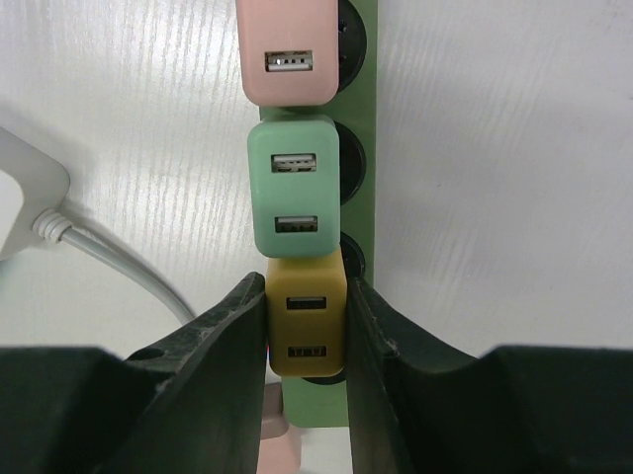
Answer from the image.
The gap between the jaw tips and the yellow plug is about 1.2 inches.
